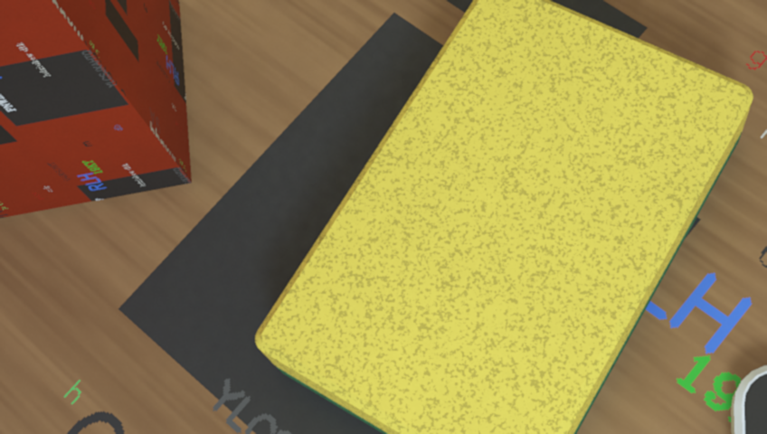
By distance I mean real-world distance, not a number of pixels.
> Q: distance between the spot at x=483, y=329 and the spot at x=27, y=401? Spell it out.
Twelve centimetres.
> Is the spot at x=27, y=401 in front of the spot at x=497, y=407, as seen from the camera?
Nope.
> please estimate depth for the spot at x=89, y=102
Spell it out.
Twenty-six centimetres.
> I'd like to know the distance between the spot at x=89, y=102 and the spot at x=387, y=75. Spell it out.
Eight centimetres.
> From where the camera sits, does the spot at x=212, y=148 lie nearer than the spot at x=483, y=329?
Nope.
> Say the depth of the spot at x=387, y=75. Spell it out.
Thirty centimetres.
